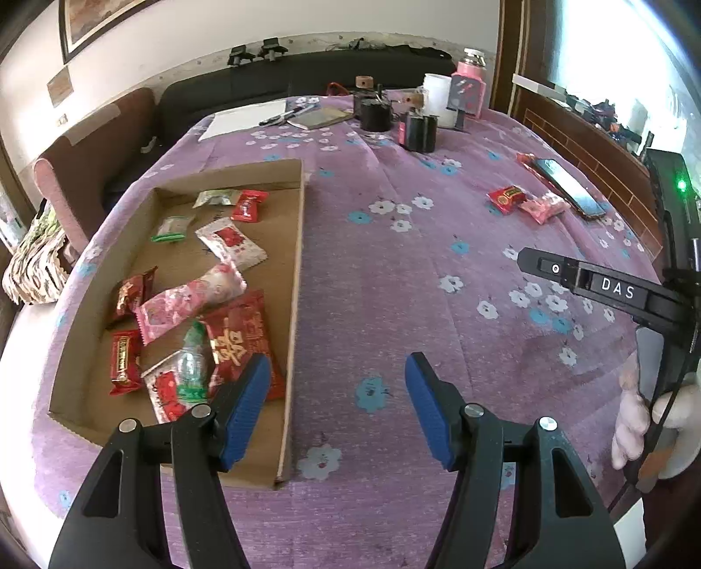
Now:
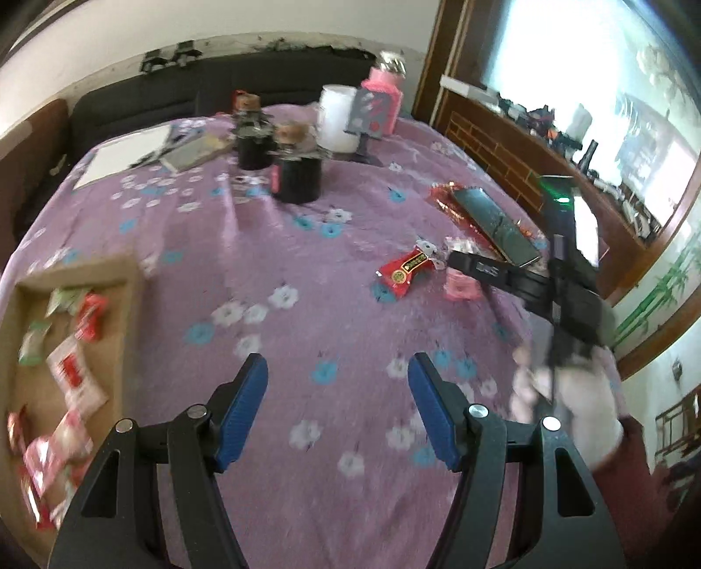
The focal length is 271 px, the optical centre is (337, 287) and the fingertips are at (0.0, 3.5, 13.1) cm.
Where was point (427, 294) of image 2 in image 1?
[523, 215]
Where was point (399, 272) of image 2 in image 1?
[502, 197]
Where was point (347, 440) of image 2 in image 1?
[482, 292]
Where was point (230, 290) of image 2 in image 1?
[380, 194]
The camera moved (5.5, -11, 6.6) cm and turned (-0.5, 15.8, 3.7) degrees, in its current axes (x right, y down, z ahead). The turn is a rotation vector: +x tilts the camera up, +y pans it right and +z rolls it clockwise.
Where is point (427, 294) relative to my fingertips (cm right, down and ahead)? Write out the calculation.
Same point in image 1: (523, 215)
Lens distortion: too large to triangulate
Depth by eye ≈ 25.5 cm
Right of the camera ≈ 8.8 cm
Down from the camera ≈ 0.7 cm
Offset = (right, down, depth) − fingertips = (8.8, 0.7, 25.5) − (0.0, 3.5, 13.1) = (8.8, -2.8, 12.4) cm
Between the fingers? no
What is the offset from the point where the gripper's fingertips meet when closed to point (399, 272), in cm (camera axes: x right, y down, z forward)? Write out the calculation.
Same point in image 1: (502, 197)
Lens distortion: too large to triangulate
Depth by eye ≈ 25.2 cm
Right of the camera = (x − centre x) × depth ÷ focal length = (399 − 337) × 25.2 ÷ 271 = 5.8 cm
Down from the camera = (y − centre y) × depth ÷ focal length = (272 − 287) × 25.2 ÷ 271 = -1.4 cm
Offset = (right, down, depth) − fingertips = (5.8, -1.4, 25.2) − (0.0, 3.5, 13.1) = (5.8, -4.9, 12.1) cm
Between the fingers? no
